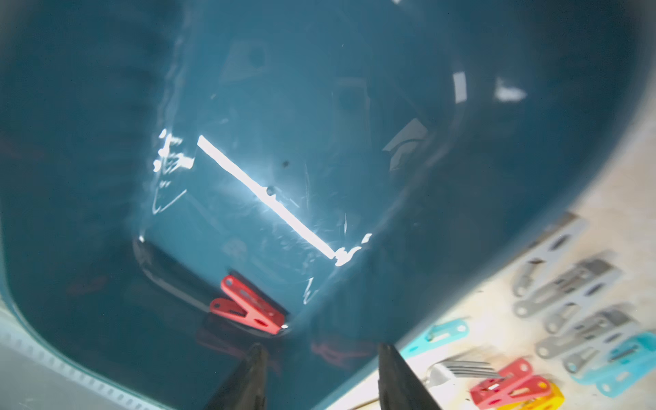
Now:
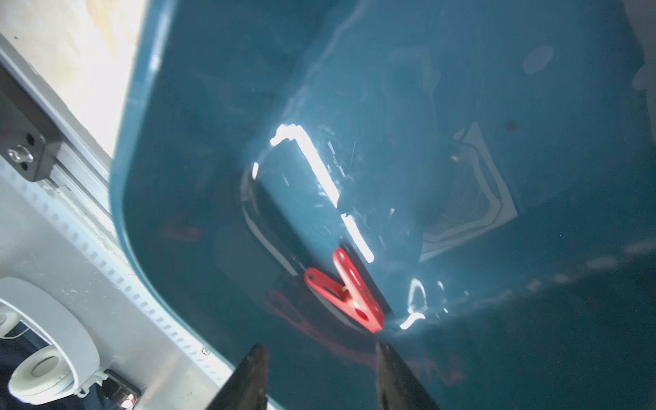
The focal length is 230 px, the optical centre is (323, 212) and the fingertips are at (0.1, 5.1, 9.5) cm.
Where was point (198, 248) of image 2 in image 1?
[109, 299]
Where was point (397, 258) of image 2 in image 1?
[283, 269]
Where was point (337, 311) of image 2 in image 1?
[245, 327]
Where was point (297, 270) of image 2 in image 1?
[207, 305]
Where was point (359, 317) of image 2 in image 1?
[260, 325]
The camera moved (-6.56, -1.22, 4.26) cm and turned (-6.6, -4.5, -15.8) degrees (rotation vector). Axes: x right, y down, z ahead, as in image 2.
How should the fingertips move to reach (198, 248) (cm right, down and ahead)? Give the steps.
Same point in image 1: (109, 299)
Lens distortion: small
Without the rotation = (109, 299) rotated by (6.6, 4.5, 15.8) degrees = (134, 212)
Disparity in x = 134 - 198 = -64 px
Pixels from centre = 134 - 323 = -189 px
Depth = (focal length * move right - pixels from centre * move ahead) / disparity = (230 * (-6.56) - (-189) * 4.26) / (-64) = (-1508.8 - (-805.14)) / (-64) = -703.66 / (-64) = 11.0 cm
Right of the camera = (x - centre x) * depth / focal length = (198 - 323) * 11.0 / 230 = -6.0 cm
Down from the camera = (y - centre y) * depth / focal length = (248 - 212) * 11.0 / 230 = 1.7 cm
From the fingertips = (right, down, depth) - fingertips = (-6.0, 1.7, 11.0) - (0.1, 5.1, 9.5) = (-6.1, -3.4, 1.5) cm
Would closing now pinch that exact spot? no
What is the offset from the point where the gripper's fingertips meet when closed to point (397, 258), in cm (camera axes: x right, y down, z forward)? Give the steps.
Same point in image 1: (283, 269)
Lens distortion: small
Without the rotation = (283, 269) rotated by (6.6, 4.5, 15.8) degrees = (292, 231)
Disparity in x = 292 - 397 = -105 px
Pixels from centre = 292 - 323 = -31 px
Depth = (focal length * move right - pixels from centre * move ahead) / disparity = (230 * (-6.56) - (-31) * 4.26) / (-105) = (-1508.8 - (-132.06)) / (-105) = -1376.74 / (-105) = 13.1 cm
Right of the camera ≈ 4.2 cm
Down from the camera ≈ 2.4 cm
From the fingertips = (right, down, depth) - fingertips = (4.2, 2.4, 13.1) - (0.1, 5.1, 9.5) = (4.1, -2.7, 3.6) cm
Would closing now pinch that exact spot? no
